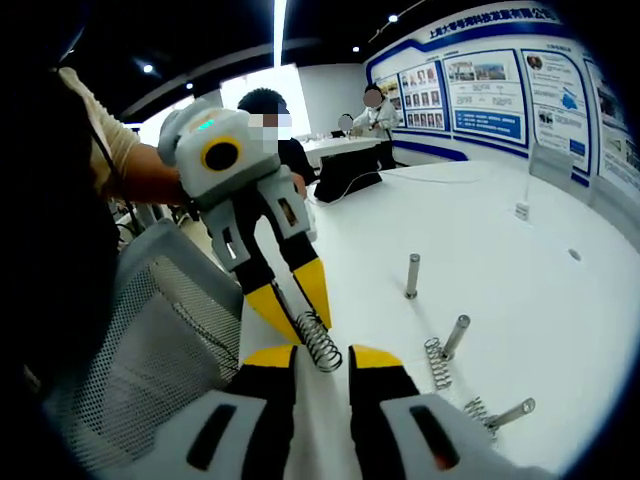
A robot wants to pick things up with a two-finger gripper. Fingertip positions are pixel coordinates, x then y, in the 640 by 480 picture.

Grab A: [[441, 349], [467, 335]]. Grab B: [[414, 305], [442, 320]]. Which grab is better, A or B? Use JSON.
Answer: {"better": "A", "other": "misses"}

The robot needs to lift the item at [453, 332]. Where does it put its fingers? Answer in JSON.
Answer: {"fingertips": [[439, 332], [469, 347]]}

